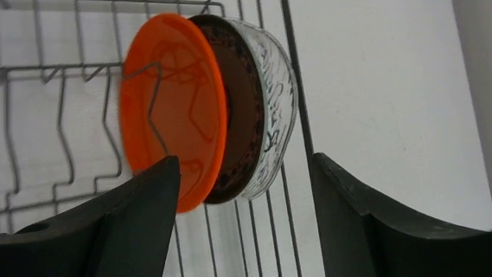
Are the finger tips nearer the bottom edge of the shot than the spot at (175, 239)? no
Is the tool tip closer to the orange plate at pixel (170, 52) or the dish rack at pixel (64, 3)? orange plate
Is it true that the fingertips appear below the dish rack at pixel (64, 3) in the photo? yes
